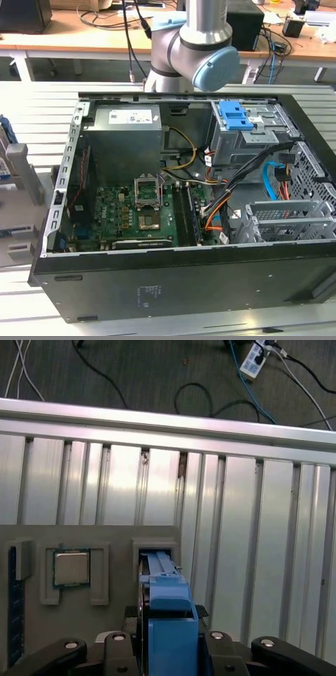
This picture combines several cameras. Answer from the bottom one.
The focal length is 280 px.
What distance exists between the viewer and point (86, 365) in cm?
111.9

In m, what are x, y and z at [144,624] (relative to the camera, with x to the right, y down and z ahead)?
(-0.011, 0.053, 0.124)

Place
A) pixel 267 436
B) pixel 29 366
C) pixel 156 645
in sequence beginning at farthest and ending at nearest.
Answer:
pixel 29 366 → pixel 267 436 → pixel 156 645

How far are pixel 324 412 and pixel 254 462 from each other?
1.14 meters

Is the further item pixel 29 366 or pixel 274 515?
pixel 29 366

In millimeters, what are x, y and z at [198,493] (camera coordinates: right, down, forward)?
(31, -15, 293)

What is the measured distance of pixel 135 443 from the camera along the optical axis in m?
0.29

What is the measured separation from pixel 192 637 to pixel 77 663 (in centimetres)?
4.8

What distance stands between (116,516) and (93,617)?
0.336 ft

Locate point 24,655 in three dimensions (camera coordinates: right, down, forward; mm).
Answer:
(-138, 143, 253)

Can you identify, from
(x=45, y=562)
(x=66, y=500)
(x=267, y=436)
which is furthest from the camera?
(x=267, y=436)

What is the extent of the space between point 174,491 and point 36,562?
6.05 inches

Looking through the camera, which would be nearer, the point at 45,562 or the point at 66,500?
the point at 45,562

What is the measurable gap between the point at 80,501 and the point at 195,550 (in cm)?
12.9

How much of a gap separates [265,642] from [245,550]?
185 millimetres

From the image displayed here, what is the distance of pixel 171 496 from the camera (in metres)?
0.29

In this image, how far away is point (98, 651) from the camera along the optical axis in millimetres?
107

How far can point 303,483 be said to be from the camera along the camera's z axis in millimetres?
303

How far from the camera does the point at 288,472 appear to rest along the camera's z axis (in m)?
0.30

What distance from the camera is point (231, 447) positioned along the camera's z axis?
0.969ft

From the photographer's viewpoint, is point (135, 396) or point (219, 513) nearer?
point (219, 513)

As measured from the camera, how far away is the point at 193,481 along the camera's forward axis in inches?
11.48

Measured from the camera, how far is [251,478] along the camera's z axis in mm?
298
